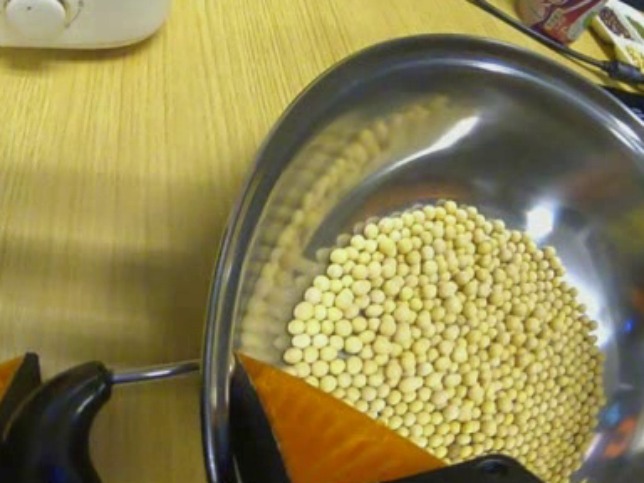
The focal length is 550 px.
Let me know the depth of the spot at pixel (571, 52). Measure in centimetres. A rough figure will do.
37 centimetres

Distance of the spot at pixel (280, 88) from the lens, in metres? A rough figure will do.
0.24 metres

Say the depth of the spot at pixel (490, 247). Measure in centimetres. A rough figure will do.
24 centimetres

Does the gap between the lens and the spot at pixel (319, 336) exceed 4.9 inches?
yes

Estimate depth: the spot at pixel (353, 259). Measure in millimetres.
208 millimetres

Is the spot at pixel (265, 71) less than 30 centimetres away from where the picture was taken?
yes

